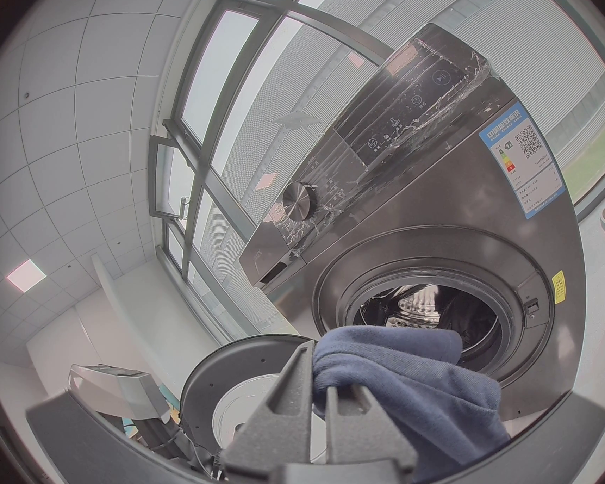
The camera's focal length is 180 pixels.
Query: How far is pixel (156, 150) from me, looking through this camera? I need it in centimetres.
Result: Close to 163.7 centimetres.
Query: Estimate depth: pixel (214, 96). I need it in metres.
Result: Depth: 1.264 metres.
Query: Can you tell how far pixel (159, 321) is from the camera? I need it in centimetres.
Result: 277.5 centimetres.
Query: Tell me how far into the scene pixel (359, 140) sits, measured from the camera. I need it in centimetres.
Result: It's 19.3 centimetres away.
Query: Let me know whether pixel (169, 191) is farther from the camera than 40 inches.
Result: yes
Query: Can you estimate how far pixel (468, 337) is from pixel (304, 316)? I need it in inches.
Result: Straight line: 16.0 inches.
